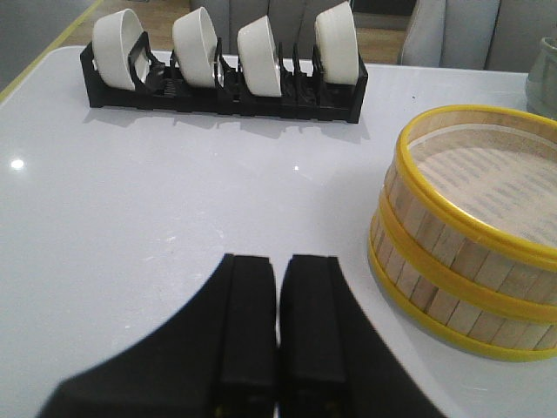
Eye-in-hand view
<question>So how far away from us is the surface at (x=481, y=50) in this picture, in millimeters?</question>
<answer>1006 mm.</answer>
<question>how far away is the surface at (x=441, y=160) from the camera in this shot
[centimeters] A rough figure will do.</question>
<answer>43 cm.</answer>
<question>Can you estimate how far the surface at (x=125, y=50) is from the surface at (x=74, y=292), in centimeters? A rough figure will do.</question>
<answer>36 cm.</answer>
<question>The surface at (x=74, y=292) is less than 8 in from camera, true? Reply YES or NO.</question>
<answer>NO.</answer>
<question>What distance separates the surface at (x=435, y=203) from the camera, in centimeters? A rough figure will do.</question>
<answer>33 cm.</answer>
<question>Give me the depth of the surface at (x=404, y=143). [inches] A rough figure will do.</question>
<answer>15 in.</answer>
